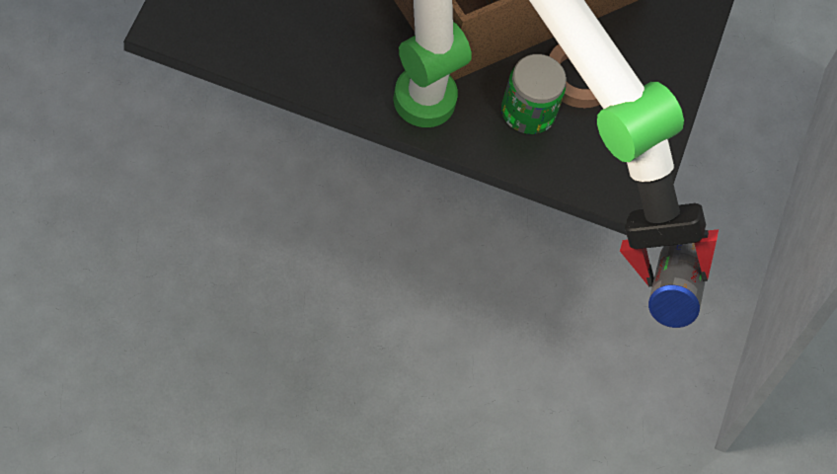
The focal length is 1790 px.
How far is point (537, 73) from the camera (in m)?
2.685
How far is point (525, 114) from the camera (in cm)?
270.4
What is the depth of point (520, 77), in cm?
267.9
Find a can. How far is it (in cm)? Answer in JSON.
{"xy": [677, 286], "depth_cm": 228.4}
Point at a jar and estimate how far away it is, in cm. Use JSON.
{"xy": [534, 94], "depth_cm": 266.8}
